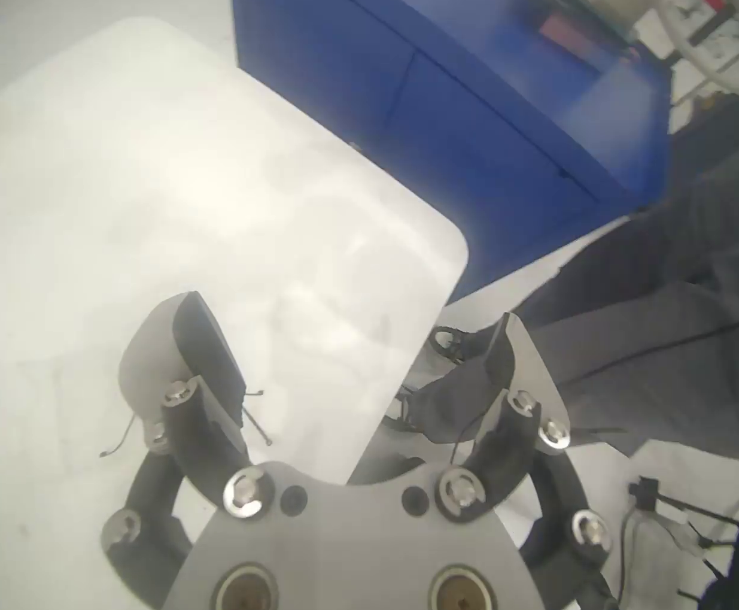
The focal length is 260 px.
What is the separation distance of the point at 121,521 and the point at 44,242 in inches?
14.06

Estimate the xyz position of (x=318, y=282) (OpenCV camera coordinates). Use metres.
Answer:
(-0.064, -0.028, 0.324)

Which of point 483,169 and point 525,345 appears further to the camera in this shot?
point 483,169

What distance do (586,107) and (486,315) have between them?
2.863ft

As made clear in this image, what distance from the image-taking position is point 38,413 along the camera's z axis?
220 millimetres

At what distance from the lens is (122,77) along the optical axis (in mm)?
308

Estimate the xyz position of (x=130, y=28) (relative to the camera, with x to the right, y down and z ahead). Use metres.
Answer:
(-0.314, -0.363, 0.326)

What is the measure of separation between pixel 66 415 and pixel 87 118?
324 millimetres

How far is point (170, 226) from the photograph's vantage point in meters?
0.296

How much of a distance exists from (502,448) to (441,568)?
0.032 meters

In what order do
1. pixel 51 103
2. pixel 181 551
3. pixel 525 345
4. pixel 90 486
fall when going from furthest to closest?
1. pixel 51 103
2. pixel 90 486
3. pixel 525 345
4. pixel 181 551

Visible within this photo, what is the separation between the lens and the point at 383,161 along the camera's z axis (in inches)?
16.33

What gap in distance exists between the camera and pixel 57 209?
0.869ft

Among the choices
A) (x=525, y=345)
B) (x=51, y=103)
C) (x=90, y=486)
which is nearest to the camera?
(x=525, y=345)

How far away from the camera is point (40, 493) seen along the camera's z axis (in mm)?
206

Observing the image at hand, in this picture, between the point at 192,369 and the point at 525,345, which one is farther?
the point at 525,345

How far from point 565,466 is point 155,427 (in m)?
0.115

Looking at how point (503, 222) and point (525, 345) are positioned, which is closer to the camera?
point (525, 345)

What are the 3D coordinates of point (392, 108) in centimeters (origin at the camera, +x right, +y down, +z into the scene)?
(3.0, -25.8, 34.9)

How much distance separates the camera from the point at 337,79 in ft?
1.180

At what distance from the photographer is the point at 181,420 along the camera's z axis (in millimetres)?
68

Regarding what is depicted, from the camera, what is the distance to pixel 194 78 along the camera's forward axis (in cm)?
33.8

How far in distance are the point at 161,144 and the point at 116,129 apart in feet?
0.155
